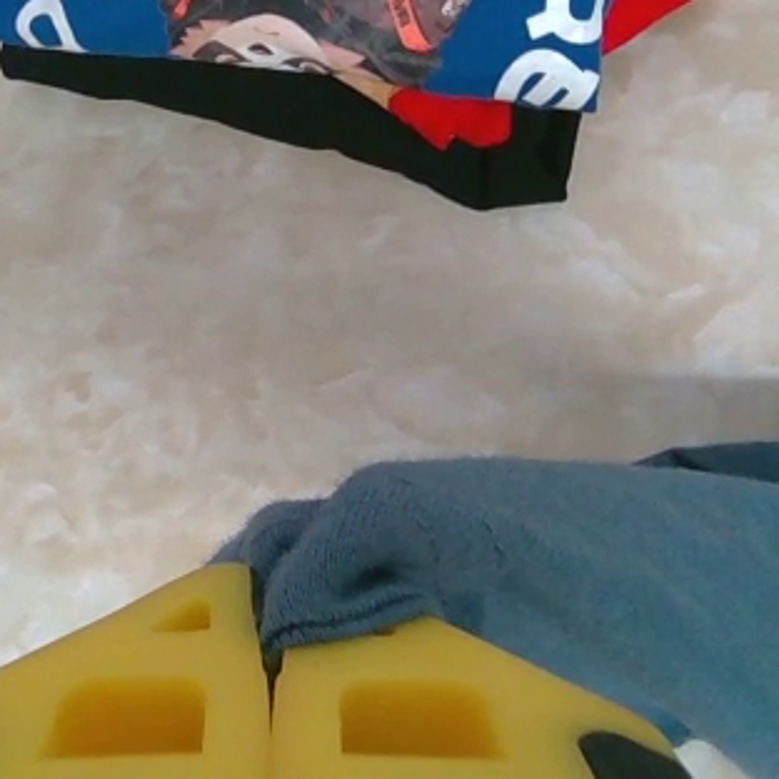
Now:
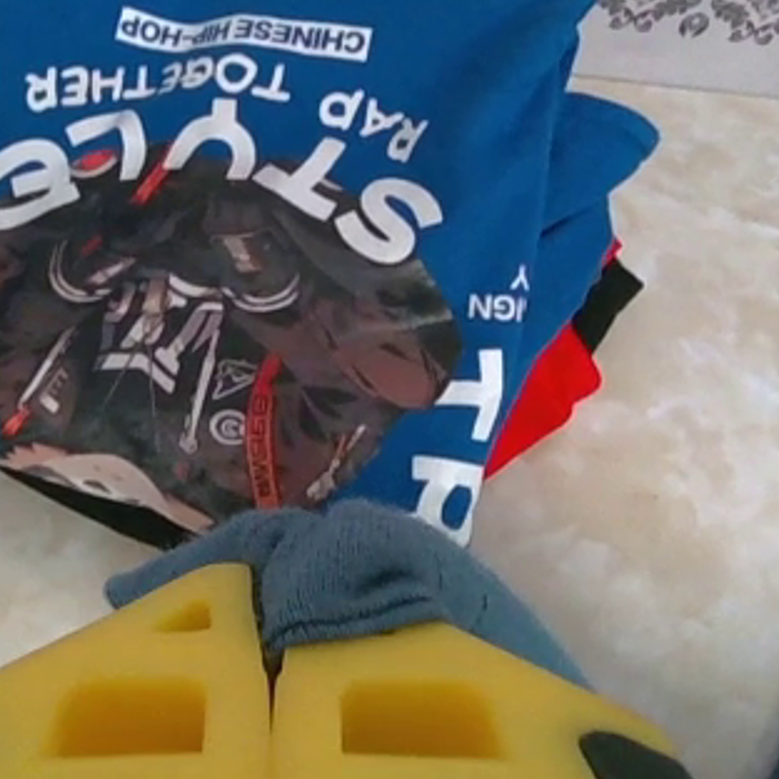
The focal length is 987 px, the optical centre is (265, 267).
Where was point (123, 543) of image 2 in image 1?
[306, 154]
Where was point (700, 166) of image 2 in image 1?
out of view
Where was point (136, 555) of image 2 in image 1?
[316, 166]
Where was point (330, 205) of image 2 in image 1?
out of view
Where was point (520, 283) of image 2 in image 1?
out of view
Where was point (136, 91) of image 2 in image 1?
out of view
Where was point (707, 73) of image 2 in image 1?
out of view
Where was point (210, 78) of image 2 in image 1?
out of view
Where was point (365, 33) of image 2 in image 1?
out of view
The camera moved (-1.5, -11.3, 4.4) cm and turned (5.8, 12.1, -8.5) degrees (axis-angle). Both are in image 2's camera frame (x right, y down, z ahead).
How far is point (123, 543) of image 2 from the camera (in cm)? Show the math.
In image 1: (306, 154)
Lens distortion: small
Without the rotation = (306, 154) rotated by (-5.8, -12.1, 8.5) degrees = (106, 245)
Parallax in y = 245 - 543 = -298 px
Pixels from centre = 245 - 267 = -22 px
Depth = (focal length * move down - pixels from centre * move ahead) / parallax = (987 * (-11.3) - (-22) * 4.4) / (-298) = (-11153.1 - (-96.8)) / (-298) = -11056.3 / (-298) = 37.1 cm
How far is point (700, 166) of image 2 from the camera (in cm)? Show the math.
In image 1: out of view, so can't triangulate
Estimated depth ~ 48.5 cm
